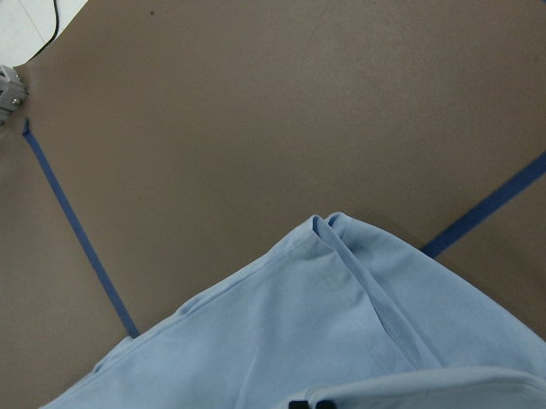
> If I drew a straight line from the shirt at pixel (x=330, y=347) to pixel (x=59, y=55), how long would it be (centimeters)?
~39.7 centimeters.
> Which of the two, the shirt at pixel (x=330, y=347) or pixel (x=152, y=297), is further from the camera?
Pixel (x=152, y=297).
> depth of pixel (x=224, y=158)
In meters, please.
~0.339 meters.
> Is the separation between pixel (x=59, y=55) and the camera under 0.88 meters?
Yes.
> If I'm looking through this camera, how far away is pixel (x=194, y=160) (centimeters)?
~35.1 centimeters.
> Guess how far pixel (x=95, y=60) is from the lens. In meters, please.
~0.412 meters.
